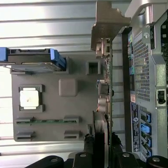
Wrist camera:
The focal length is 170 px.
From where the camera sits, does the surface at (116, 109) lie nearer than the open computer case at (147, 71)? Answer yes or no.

no

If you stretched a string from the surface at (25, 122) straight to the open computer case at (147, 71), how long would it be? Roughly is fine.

28 centimeters

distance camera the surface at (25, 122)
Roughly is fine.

39 centimeters

